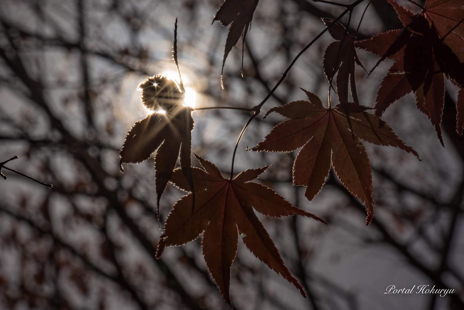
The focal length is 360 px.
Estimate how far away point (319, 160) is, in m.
0.142
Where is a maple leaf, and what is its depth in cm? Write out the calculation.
Pixel: (227, 220)
Edges: (171, 181), (305, 294)
Apparent size = √((305 − 171)² + (294 − 181)²) = 175 px
Actual size ≈ 6.6 cm
Distance from the camera = focal length × actual size ÷ apparent size = 360 × 6.6 ÷ 175 = 13.6 cm
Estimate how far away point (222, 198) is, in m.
0.142
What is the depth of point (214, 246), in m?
0.134
